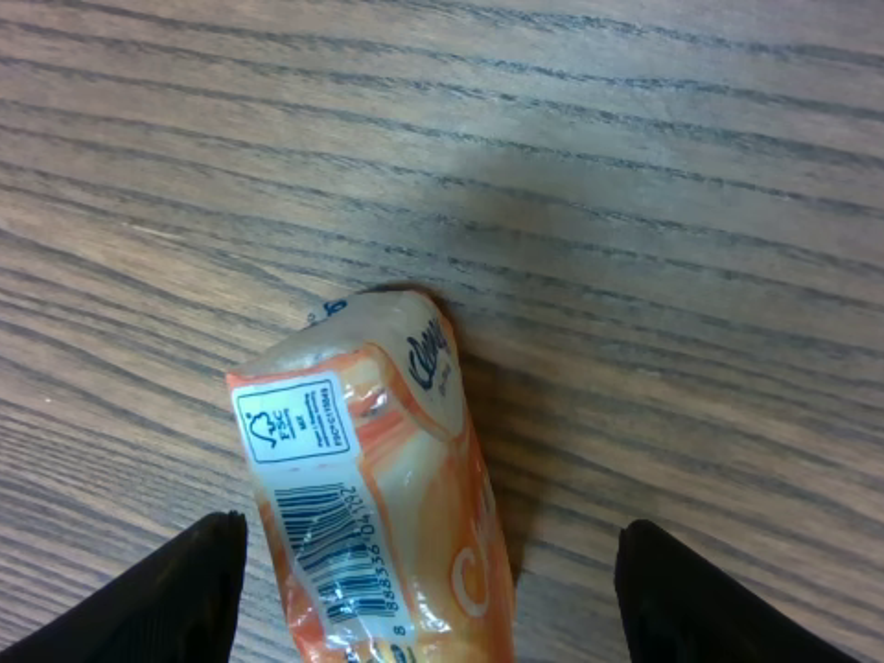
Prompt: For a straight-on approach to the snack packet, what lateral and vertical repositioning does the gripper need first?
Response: Left by 1.1 cm, then up by 2.8 cm.

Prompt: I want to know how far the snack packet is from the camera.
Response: ~8.2 cm.

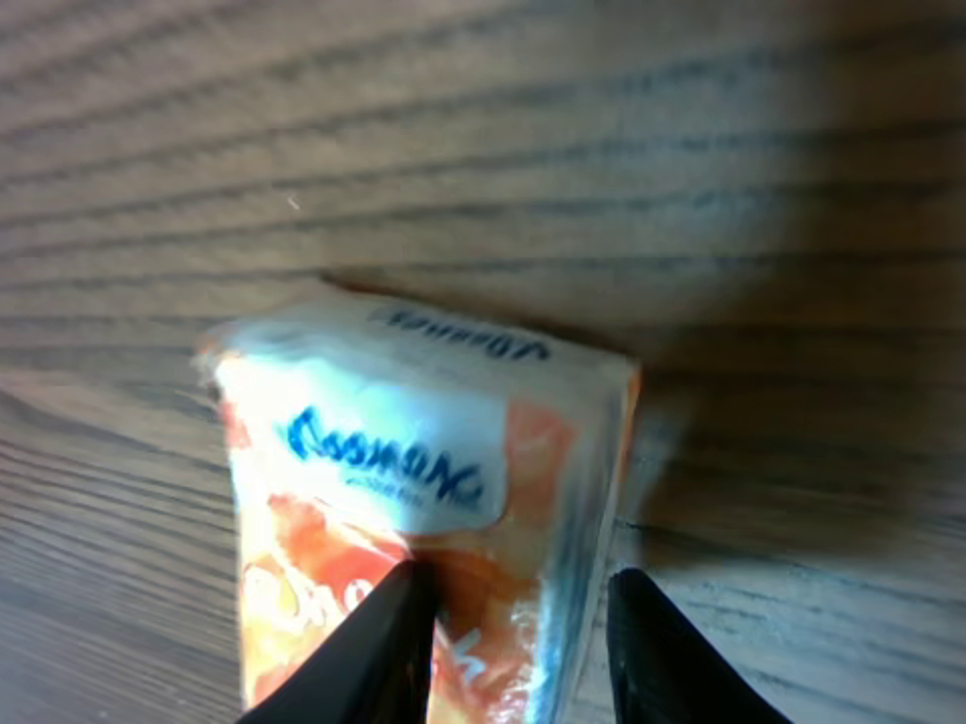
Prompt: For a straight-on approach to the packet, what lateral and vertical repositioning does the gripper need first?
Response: Left by 1.2 cm, then up by 2.9 cm.

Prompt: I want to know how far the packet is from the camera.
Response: ~8.2 cm.

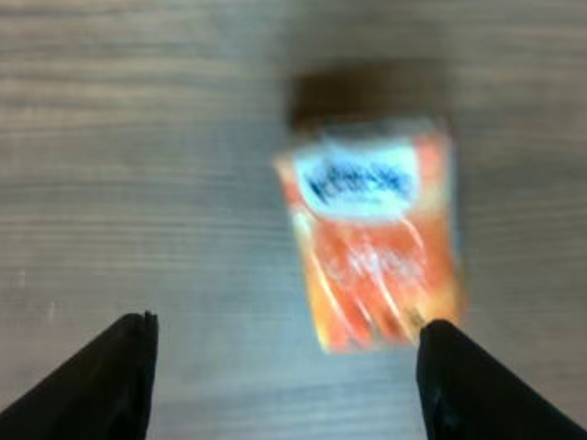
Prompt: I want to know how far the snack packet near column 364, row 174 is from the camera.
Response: ~15.6 cm.

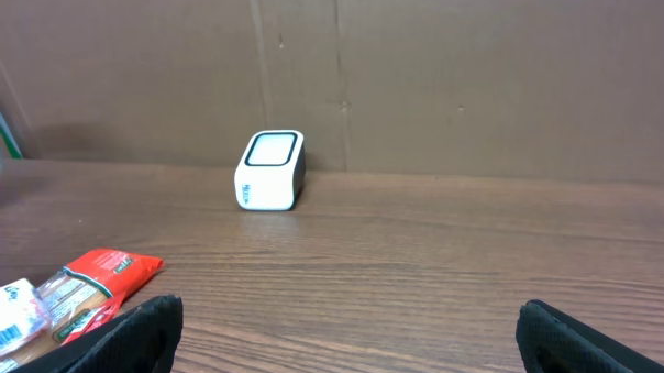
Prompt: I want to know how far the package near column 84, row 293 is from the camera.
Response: ~34.1 cm.

